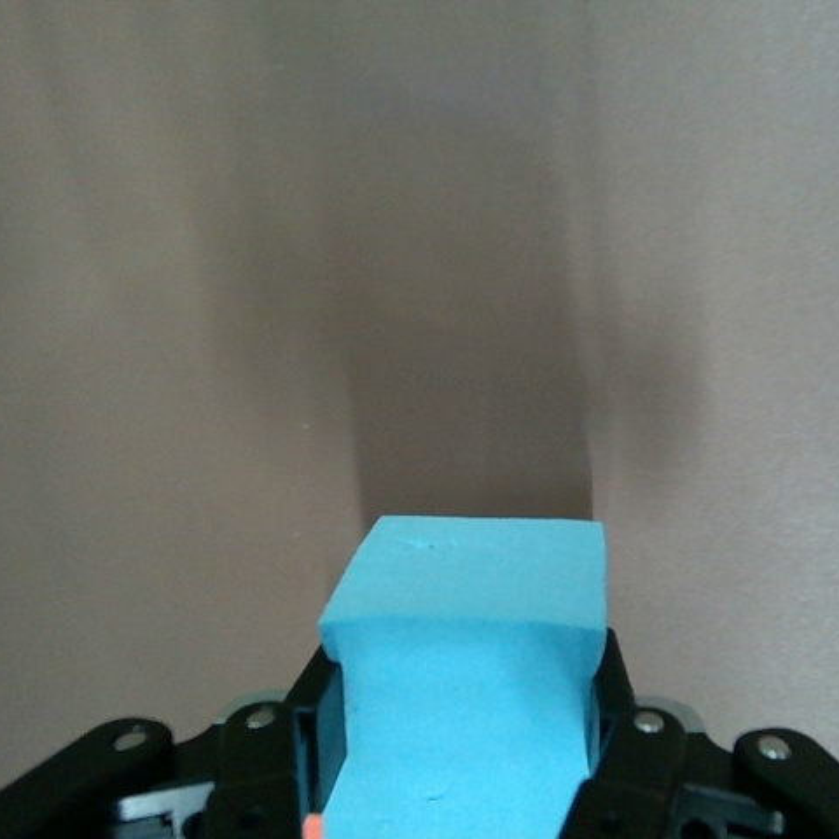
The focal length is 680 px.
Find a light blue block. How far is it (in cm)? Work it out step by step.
Position in the image: (469, 672)
Edge pixels: (341, 678), (595, 678)
Span in the image = 595 − 341 = 254 px
Actual span ≈ 5.1 cm
Distance = focal length × actual span / span in the image = 680 × 5.1 / 254 = 13.7 cm
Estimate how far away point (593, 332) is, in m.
0.19
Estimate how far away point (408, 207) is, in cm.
19.4
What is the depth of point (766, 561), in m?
0.19
